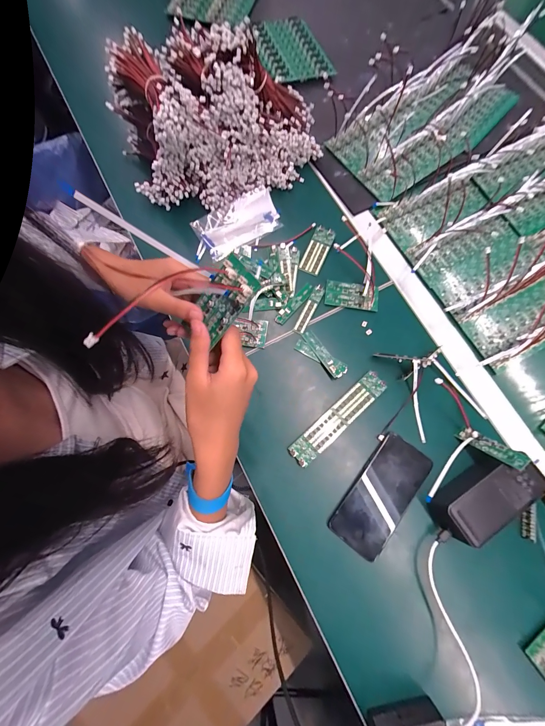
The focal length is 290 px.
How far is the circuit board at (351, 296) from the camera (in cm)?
46.7
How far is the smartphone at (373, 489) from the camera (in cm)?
39.3
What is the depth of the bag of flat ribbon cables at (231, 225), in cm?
50.0
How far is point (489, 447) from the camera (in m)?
0.376
